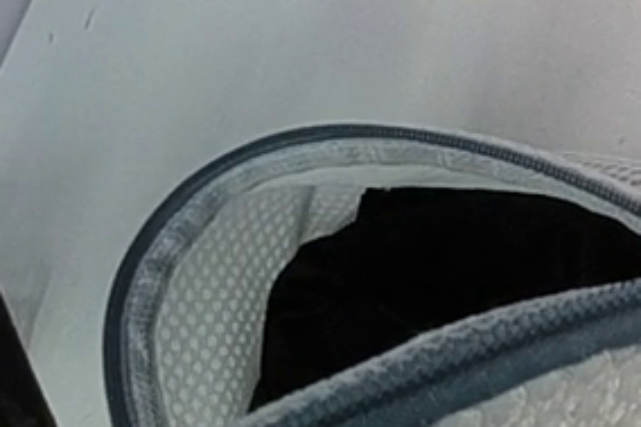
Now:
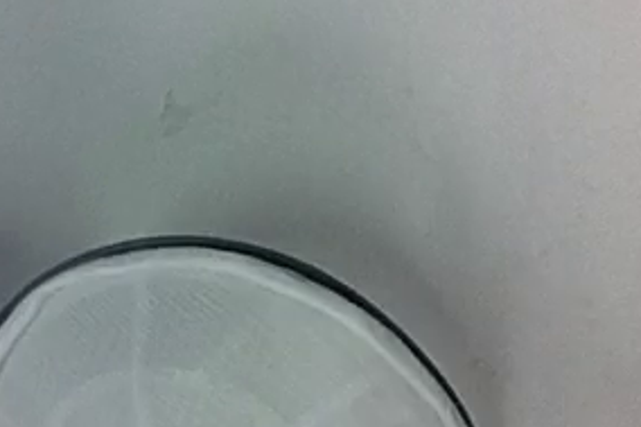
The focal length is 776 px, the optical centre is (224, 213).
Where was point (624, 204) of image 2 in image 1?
out of view
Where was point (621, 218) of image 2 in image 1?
out of view
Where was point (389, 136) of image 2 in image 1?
out of view
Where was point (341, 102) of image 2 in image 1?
out of view
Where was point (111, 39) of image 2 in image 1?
out of view
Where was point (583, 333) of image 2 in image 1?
out of view
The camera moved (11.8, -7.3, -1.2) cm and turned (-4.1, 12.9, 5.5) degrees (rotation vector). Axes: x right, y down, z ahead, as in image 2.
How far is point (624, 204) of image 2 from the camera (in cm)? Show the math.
Same point in image 1: out of view, so can't triangulate
Depth by eye: about 20.0 cm
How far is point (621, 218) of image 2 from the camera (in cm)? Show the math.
Same point in image 1: out of view, so can't triangulate
Depth by eye: about 19.9 cm
